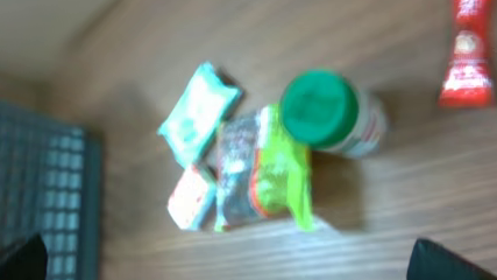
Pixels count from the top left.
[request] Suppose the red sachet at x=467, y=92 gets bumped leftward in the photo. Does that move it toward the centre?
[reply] Yes
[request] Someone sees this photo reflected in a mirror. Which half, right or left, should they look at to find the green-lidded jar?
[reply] Left
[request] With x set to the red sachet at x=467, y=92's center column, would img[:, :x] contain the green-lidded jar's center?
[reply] Yes
